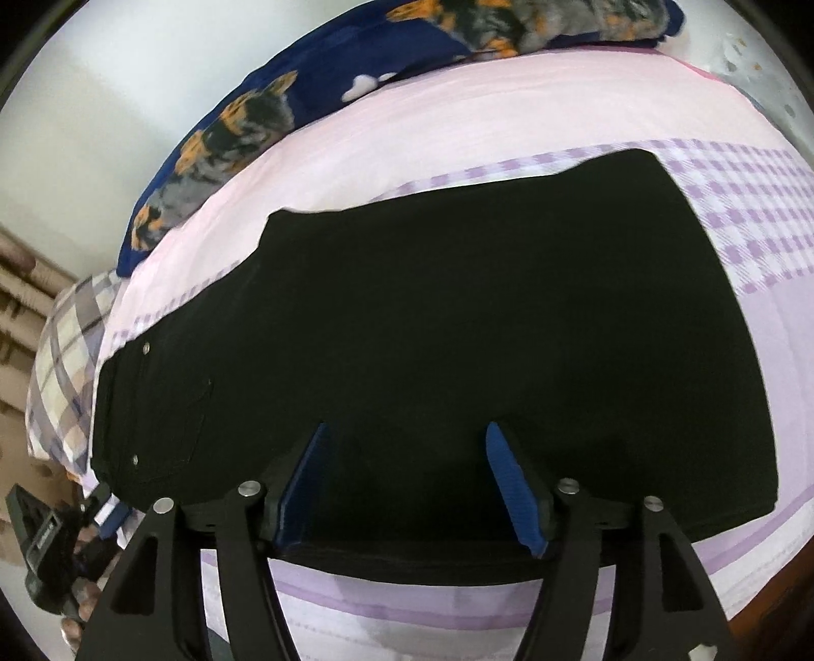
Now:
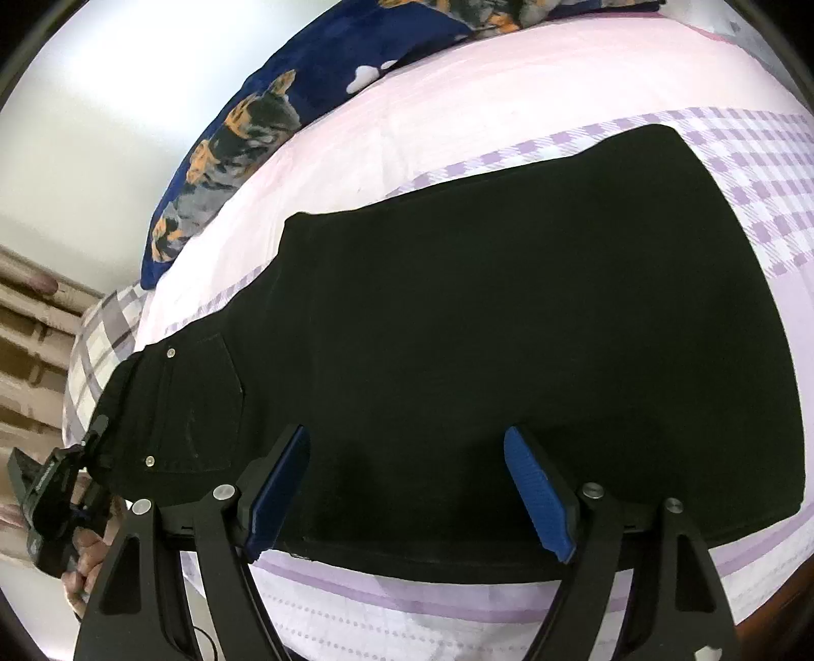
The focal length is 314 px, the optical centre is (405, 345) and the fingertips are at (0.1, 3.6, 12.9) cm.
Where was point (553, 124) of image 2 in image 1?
[538, 145]
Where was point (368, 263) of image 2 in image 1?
[345, 259]
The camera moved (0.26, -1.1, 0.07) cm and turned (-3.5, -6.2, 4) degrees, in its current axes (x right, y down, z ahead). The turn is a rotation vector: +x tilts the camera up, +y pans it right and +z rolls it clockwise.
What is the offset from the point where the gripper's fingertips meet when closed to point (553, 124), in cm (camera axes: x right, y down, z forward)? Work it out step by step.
Same point in image 1: (538, 145)
Lens distortion: too large to triangulate
Estimated depth ≈ 15.8 cm
Right of the camera ≈ 10.1 cm
Down from the camera ≈ -15.1 cm
Offset = (right, down, depth) - fingertips = (10.1, -15.1, 15.8) - (0.1, 3.6, 12.9) = (10.0, -18.7, 2.9) cm
Between the fingers? no
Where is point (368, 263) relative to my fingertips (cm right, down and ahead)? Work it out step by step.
Same point in image 1: (345, 259)
Lens distortion: small
With the camera's turn undone = (345, 259) rotated by (3.5, 6.2, -4) degrees = (372, 243)
Disparity in y = 243 - 263 = -20 px
Pixels from centre = 243 - 345 = -102 px
Depth = (focal length * move down - pixels from centre * move ahead) / disparity = (314 * (-1.1) - (-102) * 0.07) / (-20) = (-345.4 - (-7.14)) / (-20) = -338.26 / (-20) = 16.9 cm
Right of the camera ≈ -2.1 cm
Down from the camera ≈ -4.6 cm
Offset = (right, down, depth) - fingertips = (-2.1, -4.6, 16.9) - (0.1, 3.6, 12.9) = (-2.2, -8.2, 4.0) cm
Between the fingers? no
